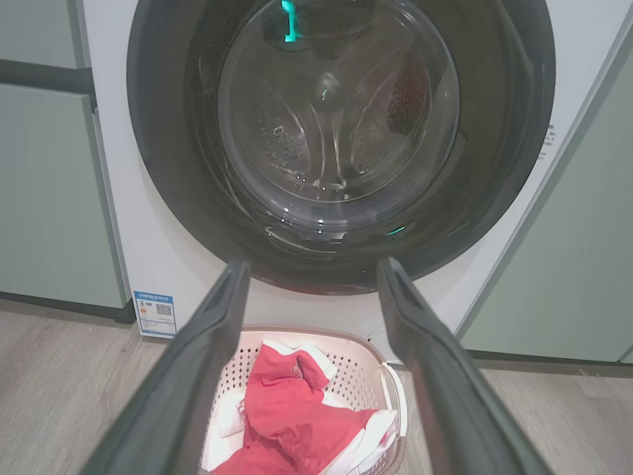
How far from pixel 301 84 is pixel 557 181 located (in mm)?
398

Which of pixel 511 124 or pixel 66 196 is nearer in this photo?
pixel 511 124

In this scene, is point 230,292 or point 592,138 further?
point 592,138

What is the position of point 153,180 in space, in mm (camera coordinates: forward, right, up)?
(427, -213, 75)

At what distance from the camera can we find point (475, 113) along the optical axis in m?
0.389

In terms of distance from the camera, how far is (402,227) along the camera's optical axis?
1.534 feet

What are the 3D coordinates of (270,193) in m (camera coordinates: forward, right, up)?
(0.496, -0.069, 0.067)

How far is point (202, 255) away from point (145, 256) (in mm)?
99

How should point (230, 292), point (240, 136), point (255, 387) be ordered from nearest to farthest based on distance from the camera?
point (230, 292)
point (240, 136)
point (255, 387)

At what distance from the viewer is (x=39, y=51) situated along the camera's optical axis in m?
0.393

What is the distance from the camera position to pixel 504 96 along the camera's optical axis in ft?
1.220

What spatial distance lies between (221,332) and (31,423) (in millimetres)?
677

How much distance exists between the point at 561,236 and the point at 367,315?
0.352 meters

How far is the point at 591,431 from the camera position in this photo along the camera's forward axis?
63.9cm

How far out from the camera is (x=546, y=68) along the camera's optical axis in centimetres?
34.3

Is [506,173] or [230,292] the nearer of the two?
[230,292]

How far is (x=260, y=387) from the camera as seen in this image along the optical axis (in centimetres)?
54.6

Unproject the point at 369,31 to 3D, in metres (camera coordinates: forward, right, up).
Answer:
(0.376, 0.061, 0.237)

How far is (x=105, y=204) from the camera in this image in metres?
0.500

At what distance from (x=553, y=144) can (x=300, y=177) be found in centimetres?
35.2

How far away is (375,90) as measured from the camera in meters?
0.422

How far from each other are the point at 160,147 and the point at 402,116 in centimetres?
31.3

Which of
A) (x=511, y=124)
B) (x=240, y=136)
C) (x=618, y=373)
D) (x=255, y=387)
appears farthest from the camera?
(x=618, y=373)
